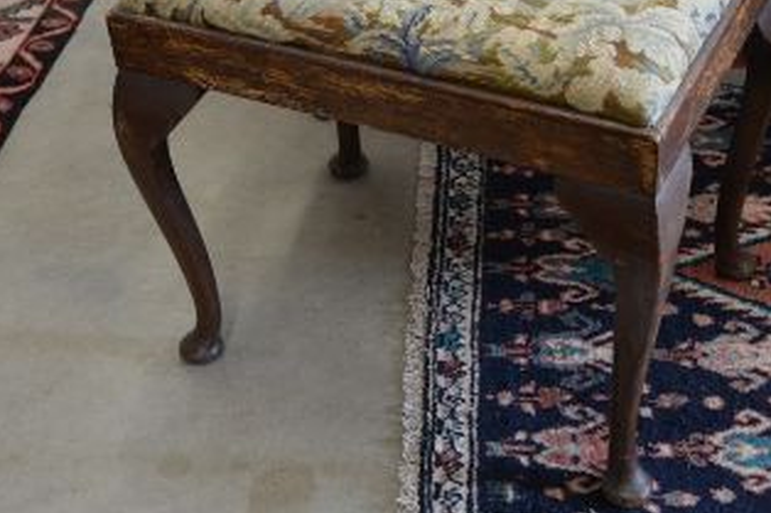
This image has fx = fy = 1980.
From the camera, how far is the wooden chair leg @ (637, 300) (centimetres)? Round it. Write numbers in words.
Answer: one hundred fifty-five centimetres
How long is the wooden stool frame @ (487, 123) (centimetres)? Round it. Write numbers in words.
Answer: fifty centimetres
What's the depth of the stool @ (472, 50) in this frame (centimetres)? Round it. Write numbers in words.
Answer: one hundred fifty-two centimetres
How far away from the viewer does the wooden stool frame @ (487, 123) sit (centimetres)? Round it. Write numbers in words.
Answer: one hundred fifty-three centimetres
